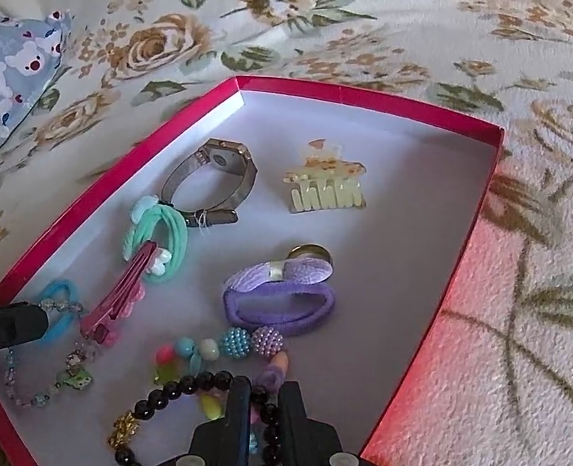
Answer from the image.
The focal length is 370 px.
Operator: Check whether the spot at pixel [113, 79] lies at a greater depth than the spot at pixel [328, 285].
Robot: Yes
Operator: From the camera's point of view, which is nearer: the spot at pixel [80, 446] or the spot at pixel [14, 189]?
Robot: The spot at pixel [80, 446]
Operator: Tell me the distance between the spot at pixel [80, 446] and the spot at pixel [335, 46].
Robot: About 40.2 cm
